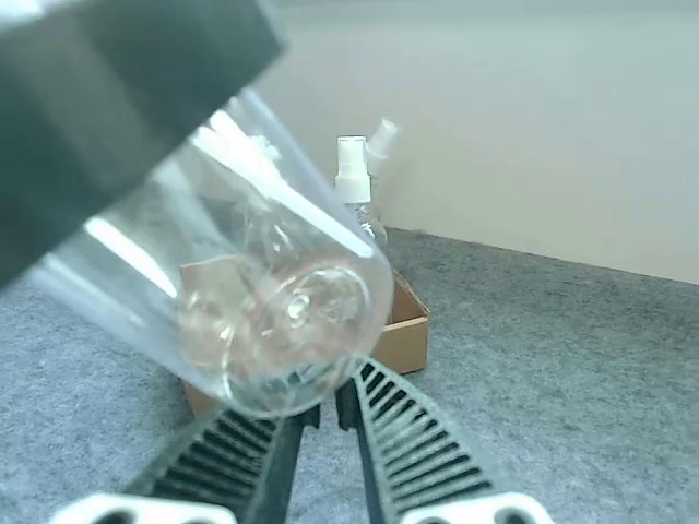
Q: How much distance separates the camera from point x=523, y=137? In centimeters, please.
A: 42.9
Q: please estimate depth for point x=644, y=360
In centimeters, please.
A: 32.7
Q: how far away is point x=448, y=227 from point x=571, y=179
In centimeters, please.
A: 12.8
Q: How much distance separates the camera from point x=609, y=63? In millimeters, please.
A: 373
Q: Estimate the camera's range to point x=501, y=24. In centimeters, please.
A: 40.1
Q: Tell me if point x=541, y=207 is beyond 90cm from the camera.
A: No.
